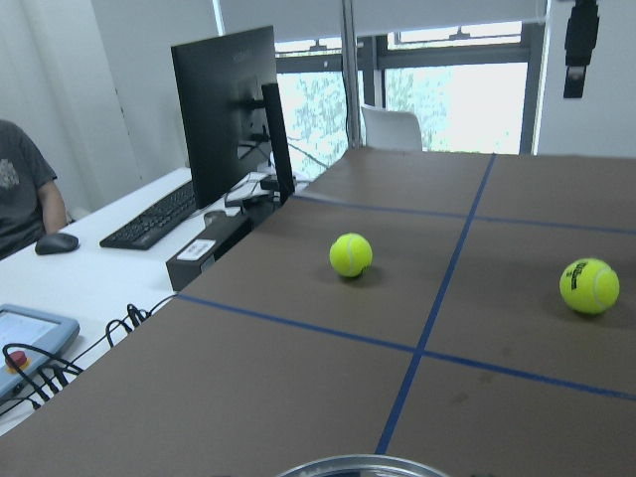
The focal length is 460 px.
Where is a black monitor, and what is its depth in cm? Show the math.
Location: (224, 74)
Edge pixels: (221, 36), (240, 179)
Span in pixels = sqrt((240 - 221)**2 + (179 - 36)**2) = 144 px
Real span ~ 31.5 cm
Depth = focal length * real span / span in pixels = 460 * 31.5 / 144 = 100.6 cm
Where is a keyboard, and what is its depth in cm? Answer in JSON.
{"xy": [153, 224], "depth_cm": 121.9}
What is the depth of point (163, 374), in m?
0.585
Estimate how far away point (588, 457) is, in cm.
42.9
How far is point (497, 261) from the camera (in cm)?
74.5
